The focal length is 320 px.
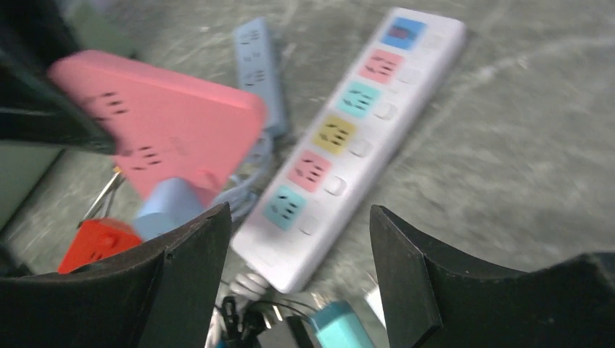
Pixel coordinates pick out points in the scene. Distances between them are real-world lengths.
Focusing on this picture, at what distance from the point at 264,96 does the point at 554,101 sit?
279 mm

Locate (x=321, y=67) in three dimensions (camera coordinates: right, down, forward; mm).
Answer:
(10, -127, 378)

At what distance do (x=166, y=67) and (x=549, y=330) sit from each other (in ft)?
1.834

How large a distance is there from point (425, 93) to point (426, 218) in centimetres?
11.6

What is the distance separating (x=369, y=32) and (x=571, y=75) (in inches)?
8.02

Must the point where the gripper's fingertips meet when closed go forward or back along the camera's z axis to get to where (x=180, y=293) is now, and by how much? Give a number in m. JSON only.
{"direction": "back", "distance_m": 0.056}

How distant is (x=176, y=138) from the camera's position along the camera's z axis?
219 mm

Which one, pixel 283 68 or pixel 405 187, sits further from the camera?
pixel 283 68

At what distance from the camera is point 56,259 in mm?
433

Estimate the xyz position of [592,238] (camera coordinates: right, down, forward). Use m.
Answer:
(0.204, 0.048, 0.227)

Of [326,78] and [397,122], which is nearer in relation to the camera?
[397,122]

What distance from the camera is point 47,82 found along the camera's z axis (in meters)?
0.190

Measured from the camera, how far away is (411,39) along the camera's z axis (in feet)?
1.009

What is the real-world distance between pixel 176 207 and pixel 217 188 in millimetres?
36

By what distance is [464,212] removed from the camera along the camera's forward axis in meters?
0.264

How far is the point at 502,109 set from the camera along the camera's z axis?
0.282 m

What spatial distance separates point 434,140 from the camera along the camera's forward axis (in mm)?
295

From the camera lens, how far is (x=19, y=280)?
1.67 inches

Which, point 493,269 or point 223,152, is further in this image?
point 223,152

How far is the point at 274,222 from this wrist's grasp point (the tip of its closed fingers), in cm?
14.9

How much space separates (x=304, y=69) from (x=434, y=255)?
33.9 cm

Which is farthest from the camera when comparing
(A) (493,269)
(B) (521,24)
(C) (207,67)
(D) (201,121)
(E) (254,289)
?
(C) (207,67)

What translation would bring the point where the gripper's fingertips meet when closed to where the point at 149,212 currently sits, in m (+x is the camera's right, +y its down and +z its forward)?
(-0.100, 0.007, 0.054)

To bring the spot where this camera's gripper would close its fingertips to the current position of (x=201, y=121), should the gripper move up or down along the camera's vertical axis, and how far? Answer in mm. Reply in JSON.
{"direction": "up", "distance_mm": 53}

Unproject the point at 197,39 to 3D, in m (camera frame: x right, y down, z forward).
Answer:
(-0.182, -0.209, 0.492)

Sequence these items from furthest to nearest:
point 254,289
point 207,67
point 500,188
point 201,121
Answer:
1. point 207,67
2. point 254,289
3. point 500,188
4. point 201,121

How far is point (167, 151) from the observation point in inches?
8.80
